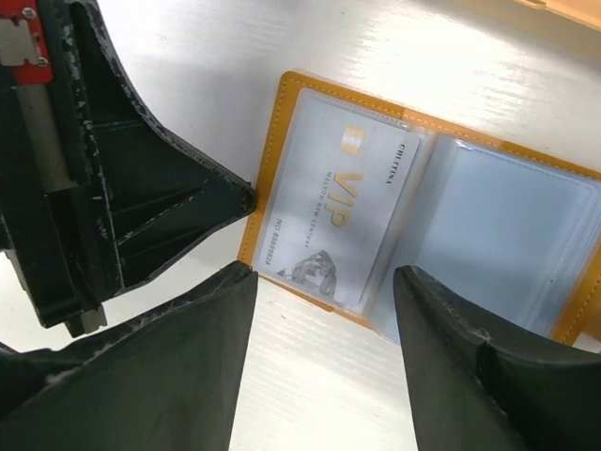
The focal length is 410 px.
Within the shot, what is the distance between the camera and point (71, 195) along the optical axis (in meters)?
0.117

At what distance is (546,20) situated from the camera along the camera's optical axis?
14.6cm

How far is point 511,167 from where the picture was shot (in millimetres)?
154

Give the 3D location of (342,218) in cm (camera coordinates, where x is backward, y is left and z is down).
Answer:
(-19.0, -2.0, -0.3)

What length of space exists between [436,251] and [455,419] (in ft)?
0.335

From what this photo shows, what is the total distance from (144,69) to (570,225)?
0.729 ft

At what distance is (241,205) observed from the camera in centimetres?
19.3

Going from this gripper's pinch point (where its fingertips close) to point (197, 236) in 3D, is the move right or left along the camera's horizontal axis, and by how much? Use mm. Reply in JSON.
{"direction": "left", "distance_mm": 53}

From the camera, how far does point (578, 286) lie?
0.506ft

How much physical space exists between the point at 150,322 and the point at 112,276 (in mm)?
54

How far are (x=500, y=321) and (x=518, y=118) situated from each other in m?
0.107

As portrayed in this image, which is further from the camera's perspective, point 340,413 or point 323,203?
point 340,413

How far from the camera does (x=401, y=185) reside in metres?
0.176

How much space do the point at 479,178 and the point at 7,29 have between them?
0.154 meters

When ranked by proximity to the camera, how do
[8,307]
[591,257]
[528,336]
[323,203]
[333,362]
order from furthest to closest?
[8,307] > [333,362] > [323,203] > [591,257] > [528,336]

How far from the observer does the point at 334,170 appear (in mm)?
187

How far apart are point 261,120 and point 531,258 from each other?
139 millimetres

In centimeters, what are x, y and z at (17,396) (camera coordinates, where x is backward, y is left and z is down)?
(-4.4, 3.0, 1.8)

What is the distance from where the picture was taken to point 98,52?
104mm

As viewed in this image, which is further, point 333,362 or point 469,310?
point 333,362

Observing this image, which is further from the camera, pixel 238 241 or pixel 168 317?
pixel 238 241

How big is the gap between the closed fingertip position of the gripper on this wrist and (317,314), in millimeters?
71

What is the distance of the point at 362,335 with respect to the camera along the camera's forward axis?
20.6 centimetres

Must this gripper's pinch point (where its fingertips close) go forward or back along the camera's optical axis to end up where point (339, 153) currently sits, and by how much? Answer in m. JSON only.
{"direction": "forward", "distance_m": 0.036}

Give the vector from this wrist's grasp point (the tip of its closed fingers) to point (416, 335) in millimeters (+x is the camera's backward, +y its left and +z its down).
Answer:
(36, -24, 14)

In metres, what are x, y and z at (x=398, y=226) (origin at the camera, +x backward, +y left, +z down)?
(-0.180, -0.045, 0.001)

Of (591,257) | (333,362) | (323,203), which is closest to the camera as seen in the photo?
(591,257)
